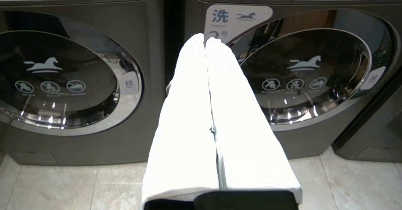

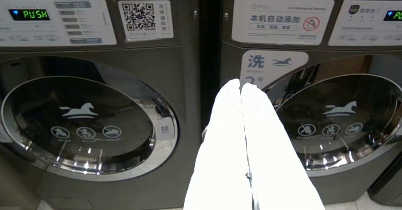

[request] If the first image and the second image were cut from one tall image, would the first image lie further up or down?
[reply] Down
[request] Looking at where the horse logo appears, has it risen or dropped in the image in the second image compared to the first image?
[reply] Dropped
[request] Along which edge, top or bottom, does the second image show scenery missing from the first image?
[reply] Top
